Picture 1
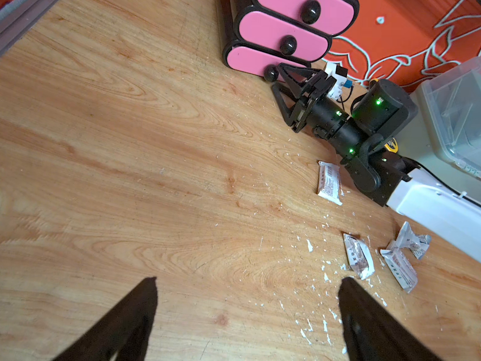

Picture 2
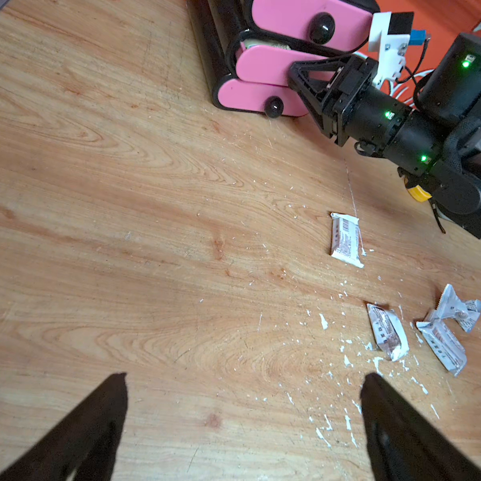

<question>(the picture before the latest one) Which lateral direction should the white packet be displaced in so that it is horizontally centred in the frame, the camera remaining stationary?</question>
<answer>left</answer>
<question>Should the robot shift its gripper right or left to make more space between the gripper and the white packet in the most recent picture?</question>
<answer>left</answer>
